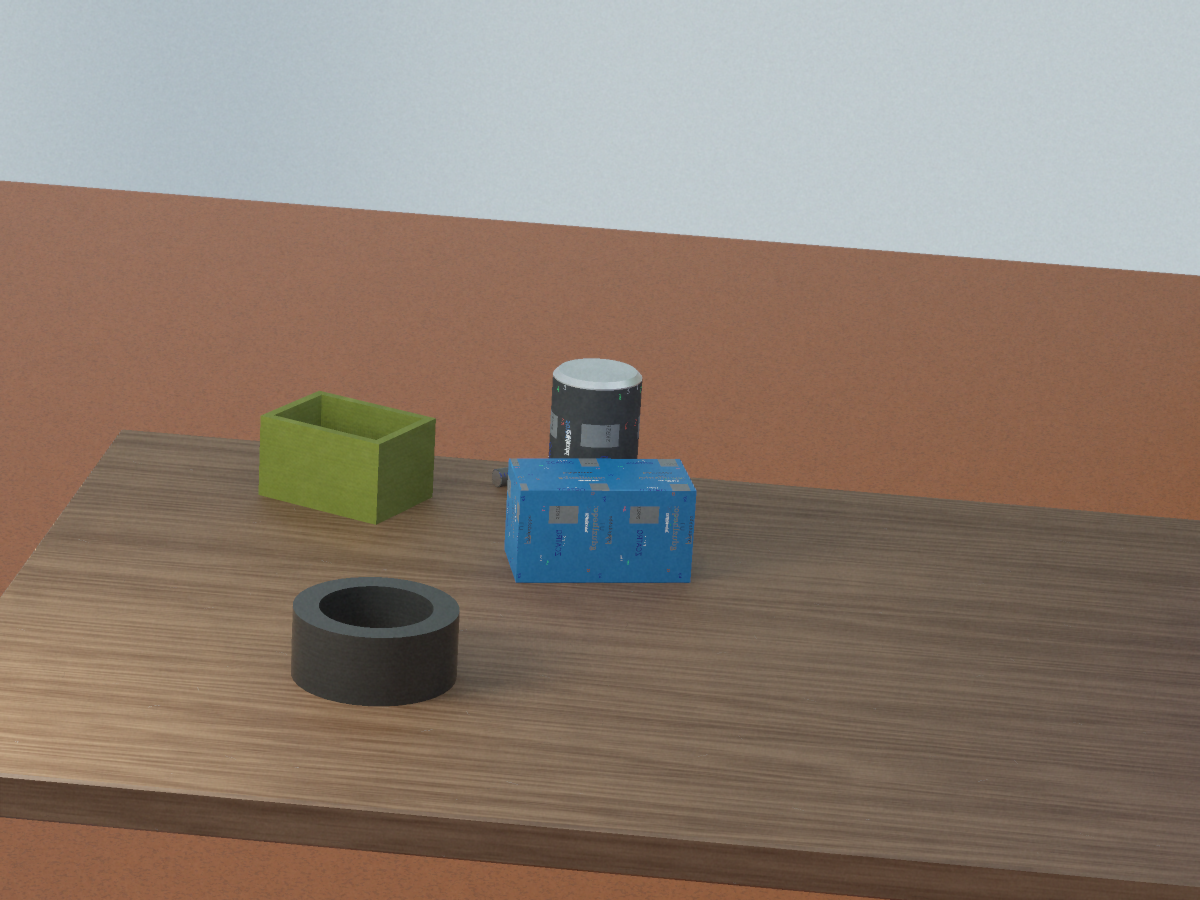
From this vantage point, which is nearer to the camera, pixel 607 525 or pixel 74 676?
pixel 74 676

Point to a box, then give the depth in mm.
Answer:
(599, 520), 2538 mm

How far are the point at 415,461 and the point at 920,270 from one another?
4340 millimetres

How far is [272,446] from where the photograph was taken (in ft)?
8.770

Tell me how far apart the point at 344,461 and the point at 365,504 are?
3.5 centimetres

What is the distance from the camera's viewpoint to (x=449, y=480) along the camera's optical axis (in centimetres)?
274.7

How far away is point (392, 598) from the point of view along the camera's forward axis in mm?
2392

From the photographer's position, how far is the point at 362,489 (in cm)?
264.1

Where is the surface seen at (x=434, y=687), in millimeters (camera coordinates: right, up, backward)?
(-108, -156, -2334)

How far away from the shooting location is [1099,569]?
2.639 meters

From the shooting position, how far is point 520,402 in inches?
236.47

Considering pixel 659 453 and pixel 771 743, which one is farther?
pixel 659 453

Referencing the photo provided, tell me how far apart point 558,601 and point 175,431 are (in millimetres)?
3316

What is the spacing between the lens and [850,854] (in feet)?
7.048

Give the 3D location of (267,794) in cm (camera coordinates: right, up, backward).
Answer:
(-20.3, -21.1, -217.9)

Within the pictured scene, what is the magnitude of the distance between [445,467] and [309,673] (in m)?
0.470

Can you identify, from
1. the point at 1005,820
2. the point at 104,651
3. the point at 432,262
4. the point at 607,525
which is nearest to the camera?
the point at 1005,820

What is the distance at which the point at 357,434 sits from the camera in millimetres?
2720
